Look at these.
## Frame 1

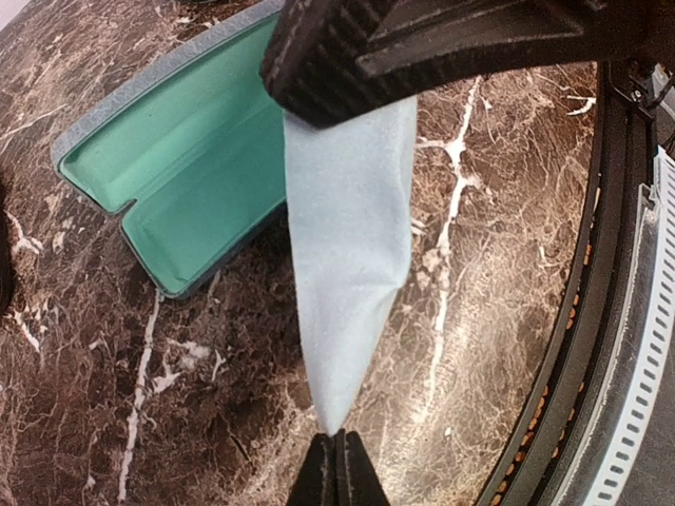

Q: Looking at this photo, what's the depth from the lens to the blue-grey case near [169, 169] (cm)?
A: 20.5
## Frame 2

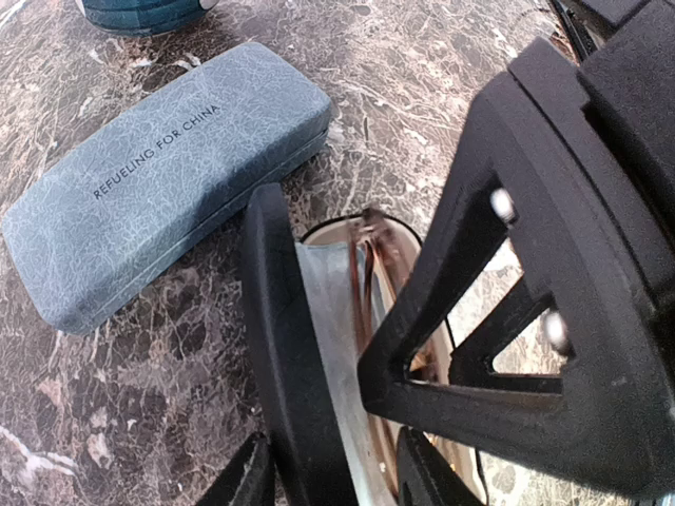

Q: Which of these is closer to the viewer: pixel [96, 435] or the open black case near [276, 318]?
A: open black case near [276, 318]
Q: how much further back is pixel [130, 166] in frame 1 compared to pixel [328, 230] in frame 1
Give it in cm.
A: 9.7
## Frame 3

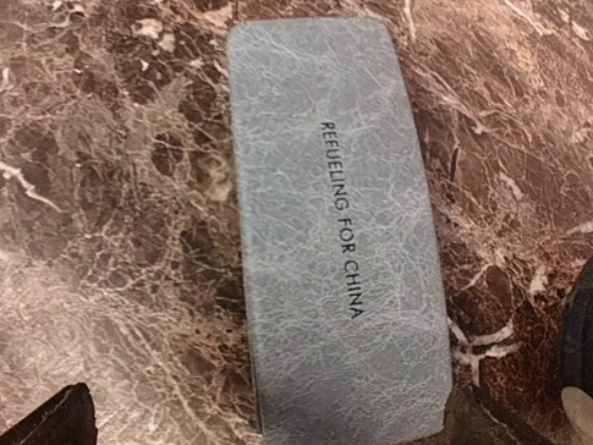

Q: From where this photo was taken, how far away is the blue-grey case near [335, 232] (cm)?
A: 13.5
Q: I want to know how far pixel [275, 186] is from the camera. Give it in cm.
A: 13.6
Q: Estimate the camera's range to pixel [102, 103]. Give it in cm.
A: 17.4
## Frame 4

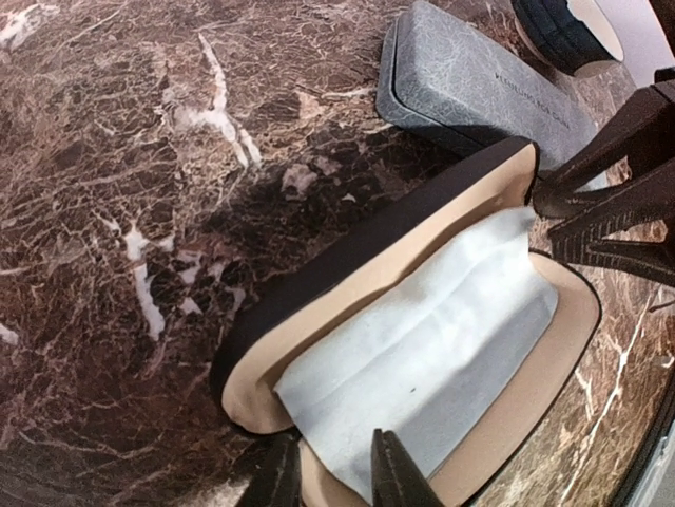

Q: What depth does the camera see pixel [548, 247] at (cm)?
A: 19.5
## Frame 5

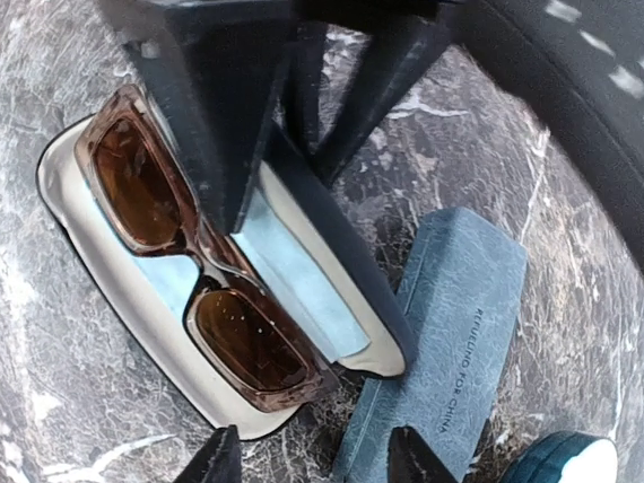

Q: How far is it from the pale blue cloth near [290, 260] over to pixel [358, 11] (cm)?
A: 7.7
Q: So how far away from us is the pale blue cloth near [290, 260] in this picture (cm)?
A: 12.2
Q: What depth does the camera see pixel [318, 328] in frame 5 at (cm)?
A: 13.4
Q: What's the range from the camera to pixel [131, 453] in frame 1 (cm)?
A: 17.7
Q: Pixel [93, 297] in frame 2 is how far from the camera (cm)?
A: 11.7
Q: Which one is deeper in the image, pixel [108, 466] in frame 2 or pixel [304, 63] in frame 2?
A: pixel [304, 63] in frame 2
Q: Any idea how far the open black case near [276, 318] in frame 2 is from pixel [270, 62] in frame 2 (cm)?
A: 13.7
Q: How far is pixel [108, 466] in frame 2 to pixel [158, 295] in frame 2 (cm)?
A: 8.5
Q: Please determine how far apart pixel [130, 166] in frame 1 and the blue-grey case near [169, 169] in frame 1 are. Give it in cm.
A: 2.5
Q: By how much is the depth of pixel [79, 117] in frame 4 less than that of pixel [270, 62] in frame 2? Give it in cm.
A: 5.1
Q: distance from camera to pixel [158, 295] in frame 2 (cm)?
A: 15.2
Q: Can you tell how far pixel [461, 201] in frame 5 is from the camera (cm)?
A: 23.6
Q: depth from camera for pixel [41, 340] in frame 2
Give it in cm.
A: 13.4
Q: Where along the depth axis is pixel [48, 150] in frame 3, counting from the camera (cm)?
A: 16.9
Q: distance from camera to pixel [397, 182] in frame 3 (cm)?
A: 14.0
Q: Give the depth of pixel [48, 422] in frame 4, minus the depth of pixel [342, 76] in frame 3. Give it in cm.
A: -5.5
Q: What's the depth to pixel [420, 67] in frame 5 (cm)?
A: 9.5
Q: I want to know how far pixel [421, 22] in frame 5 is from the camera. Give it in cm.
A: 8.0
